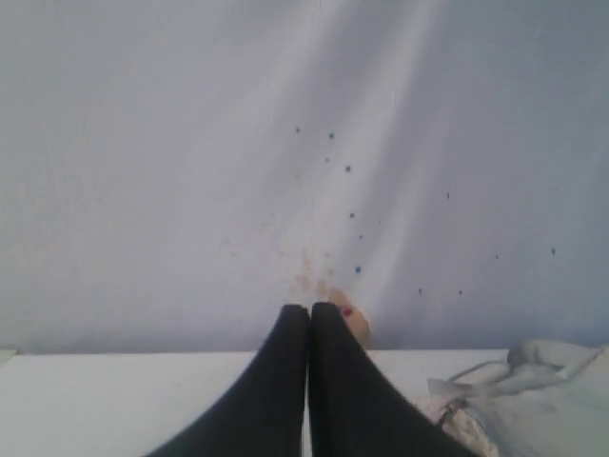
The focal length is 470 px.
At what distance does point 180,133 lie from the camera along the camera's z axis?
2.650 ft

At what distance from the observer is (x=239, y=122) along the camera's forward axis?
0.802 m

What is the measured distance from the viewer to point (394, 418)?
0.070 metres

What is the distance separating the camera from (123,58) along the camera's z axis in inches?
30.30

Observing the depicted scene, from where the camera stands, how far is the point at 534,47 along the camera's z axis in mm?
754

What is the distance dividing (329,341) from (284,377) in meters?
0.016

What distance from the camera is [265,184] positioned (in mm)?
832

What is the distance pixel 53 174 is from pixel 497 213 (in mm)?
784

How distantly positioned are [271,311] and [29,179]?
0.492 metres

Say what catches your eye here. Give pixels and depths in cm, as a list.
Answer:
- cream duffel bag [533, 401]: 50.7 cm

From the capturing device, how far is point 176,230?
2.818 ft

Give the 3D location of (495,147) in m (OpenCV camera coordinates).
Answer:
(0.327, -0.103, 0.802)

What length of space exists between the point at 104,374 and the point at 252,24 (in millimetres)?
639

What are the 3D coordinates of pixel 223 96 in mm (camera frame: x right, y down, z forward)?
(-135, -187, 789)

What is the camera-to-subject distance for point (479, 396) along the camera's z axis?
50.6 cm
